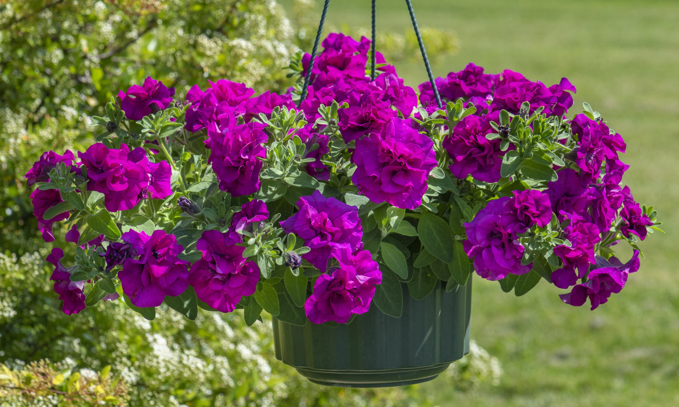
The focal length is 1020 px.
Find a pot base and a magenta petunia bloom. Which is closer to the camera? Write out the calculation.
Pot base: at (373, 377), depth ~ 120.1 cm
Magenta petunia bloom: at (394, 165), depth ~ 101.7 cm
Comparison: 101.7 < 120.1
Closer to the camera: magenta petunia bloom
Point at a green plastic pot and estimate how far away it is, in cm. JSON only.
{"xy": [381, 343], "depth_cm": 118.2}
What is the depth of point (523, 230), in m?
1.056
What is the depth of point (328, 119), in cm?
111.3
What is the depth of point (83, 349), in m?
1.542
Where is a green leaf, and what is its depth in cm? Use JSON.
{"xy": [436, 237], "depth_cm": 113.2}
